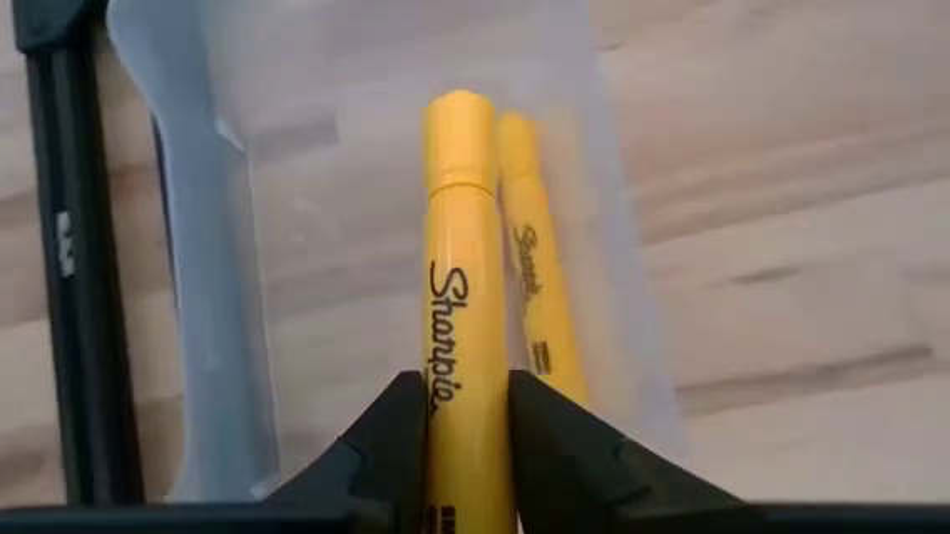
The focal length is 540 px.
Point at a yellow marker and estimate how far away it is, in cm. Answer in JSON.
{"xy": [469, 529], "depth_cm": 8.8}
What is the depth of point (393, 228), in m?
0.228
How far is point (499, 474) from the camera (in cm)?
9.2
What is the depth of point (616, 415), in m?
0.208
